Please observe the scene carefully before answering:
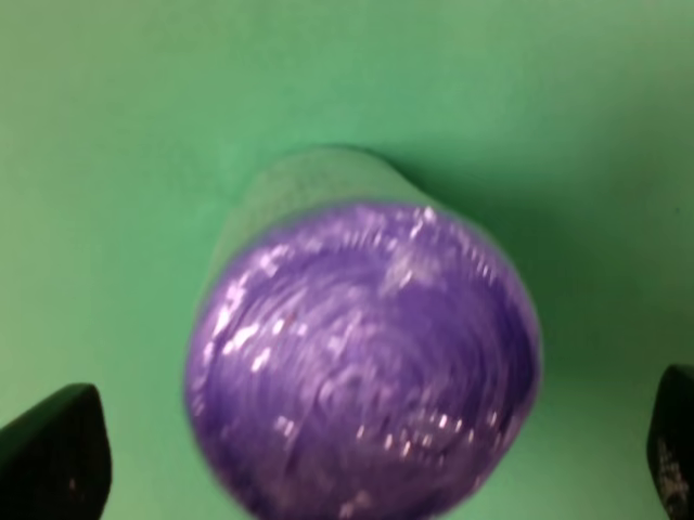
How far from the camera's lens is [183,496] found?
9.85 inches

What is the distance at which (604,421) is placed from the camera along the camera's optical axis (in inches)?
10.26

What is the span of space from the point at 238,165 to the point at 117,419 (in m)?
0.102

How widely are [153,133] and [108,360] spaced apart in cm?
8.2

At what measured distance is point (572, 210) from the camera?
239mm

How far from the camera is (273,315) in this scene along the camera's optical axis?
0.115 metres

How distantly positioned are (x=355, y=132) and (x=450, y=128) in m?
0.033

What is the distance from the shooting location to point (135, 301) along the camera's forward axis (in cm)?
23.1

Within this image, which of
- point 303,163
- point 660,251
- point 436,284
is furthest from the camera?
point 660,251

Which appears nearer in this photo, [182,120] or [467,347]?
[467,347]

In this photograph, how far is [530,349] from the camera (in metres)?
0.121

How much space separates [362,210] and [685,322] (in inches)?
7.54

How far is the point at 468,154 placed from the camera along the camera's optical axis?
0.759ft

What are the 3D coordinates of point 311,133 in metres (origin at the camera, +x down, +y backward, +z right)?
(-0.042, -0.225, -0.012)

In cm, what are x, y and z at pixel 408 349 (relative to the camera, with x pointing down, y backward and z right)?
(1.7, -11.7, 1.1)

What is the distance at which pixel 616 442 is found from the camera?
0.863ft

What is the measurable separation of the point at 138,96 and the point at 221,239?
53 mm

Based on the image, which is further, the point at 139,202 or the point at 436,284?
the point at 139,202

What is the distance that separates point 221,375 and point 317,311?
20mm

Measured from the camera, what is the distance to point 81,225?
224mm

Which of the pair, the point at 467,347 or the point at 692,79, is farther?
the point at 692,79

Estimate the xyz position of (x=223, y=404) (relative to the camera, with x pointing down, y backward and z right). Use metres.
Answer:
(0.026, -0.116, -0.021)

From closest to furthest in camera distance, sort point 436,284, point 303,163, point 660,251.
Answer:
point 436,284, point 303,163, point 660,251
